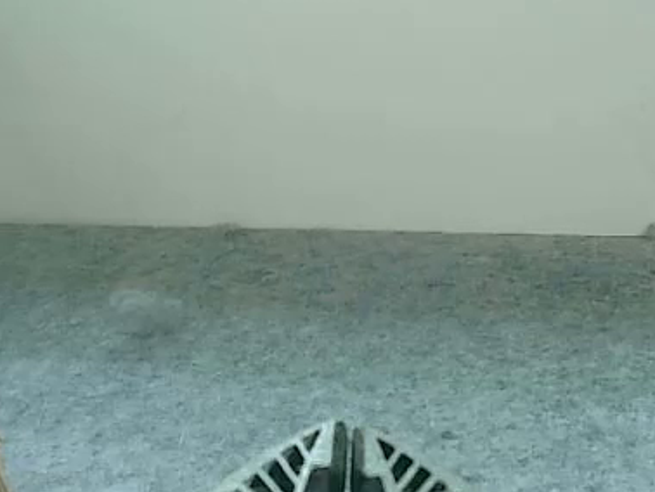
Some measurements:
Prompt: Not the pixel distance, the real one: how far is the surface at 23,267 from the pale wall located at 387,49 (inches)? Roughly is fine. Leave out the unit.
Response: 11

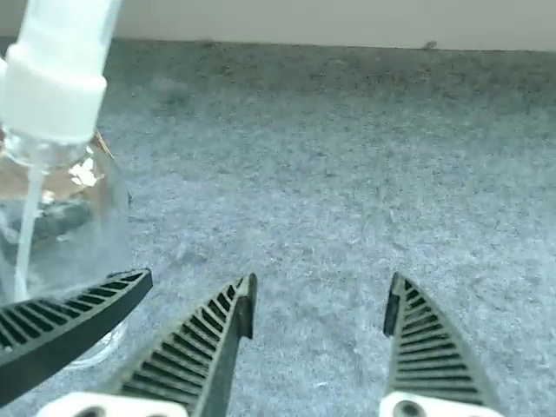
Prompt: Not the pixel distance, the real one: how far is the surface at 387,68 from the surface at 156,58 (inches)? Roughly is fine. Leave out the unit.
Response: 11

